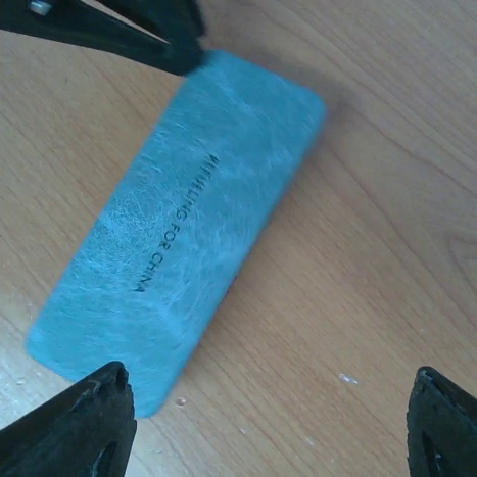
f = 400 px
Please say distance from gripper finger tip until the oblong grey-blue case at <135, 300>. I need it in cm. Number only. 9
